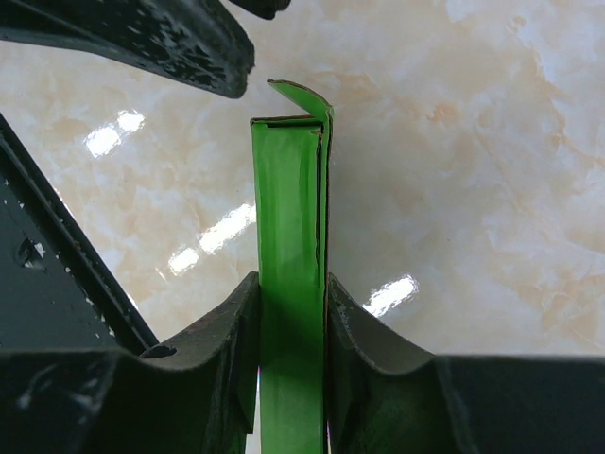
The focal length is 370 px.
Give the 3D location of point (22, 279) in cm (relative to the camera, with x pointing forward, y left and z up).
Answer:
(22.4, 17.2, -3.0)

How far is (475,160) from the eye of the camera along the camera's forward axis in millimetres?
198

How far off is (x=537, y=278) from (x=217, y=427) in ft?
0.658

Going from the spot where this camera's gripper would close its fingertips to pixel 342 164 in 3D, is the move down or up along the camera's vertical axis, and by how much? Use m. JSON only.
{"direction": "up", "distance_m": 0.056}

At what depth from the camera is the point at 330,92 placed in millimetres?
202

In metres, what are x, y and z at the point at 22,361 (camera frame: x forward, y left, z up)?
(0.033, 0.025, -0.012)

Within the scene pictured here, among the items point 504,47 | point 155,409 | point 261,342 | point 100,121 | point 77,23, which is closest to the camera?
point 155,409

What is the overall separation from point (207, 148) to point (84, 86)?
82 millimetres

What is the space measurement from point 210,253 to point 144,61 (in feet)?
0.516

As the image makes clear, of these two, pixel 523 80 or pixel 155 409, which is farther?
pixel 523 80

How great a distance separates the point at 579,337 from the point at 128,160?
0.273 meters

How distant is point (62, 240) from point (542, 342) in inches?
11.25

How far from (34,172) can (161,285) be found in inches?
4.07

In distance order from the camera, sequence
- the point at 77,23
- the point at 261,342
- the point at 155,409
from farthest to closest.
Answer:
1. the point at 261,342
2. the point at 77,23
3. the point at 155,409

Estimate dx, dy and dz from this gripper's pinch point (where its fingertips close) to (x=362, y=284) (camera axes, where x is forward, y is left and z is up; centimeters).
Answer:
(6.0, -3.8, -1.0)

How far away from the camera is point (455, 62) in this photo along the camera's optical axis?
194 mm

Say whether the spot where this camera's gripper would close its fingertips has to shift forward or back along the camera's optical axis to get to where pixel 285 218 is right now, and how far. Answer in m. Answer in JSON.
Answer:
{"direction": "back", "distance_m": 0.029}

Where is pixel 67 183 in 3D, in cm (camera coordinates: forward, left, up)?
(22.0, 14.1, 2.8)

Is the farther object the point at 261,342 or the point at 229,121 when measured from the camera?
the point at 229,121

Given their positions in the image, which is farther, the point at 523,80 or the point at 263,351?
the point at 523,80

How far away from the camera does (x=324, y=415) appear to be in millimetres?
129

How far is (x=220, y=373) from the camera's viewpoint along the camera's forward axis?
2.31 inches

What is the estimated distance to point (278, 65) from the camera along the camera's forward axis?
203mm

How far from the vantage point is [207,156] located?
0.691 feet

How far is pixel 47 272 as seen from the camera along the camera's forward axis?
224 millimetres

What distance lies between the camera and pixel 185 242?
21.7 centimetres

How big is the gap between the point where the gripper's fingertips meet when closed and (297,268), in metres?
0.028
